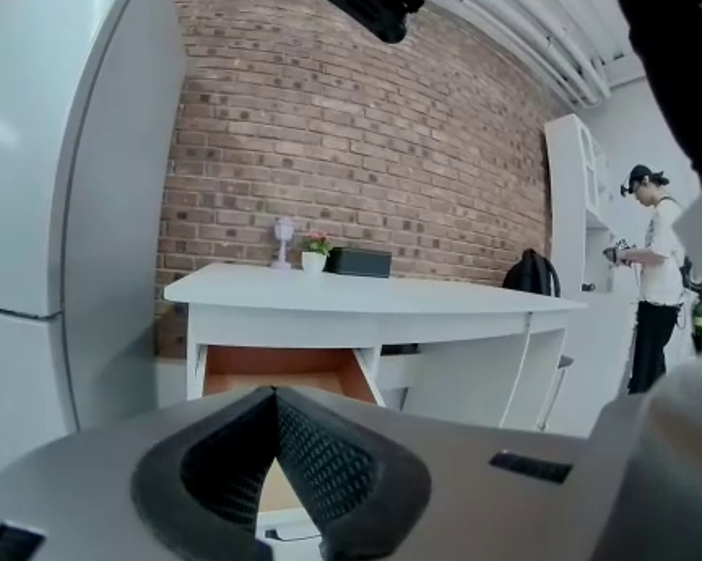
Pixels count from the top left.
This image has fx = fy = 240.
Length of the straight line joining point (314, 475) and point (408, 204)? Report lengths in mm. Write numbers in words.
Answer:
one thousand one hundred fifty-one millimetres
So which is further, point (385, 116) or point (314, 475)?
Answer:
point (385, 116)
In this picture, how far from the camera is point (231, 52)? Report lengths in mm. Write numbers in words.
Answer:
seven hundred ten millimetres
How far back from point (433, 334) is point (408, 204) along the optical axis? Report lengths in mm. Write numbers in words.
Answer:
five hundred ninety-nine millimetres
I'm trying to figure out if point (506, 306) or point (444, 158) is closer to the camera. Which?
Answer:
point (506, 306)
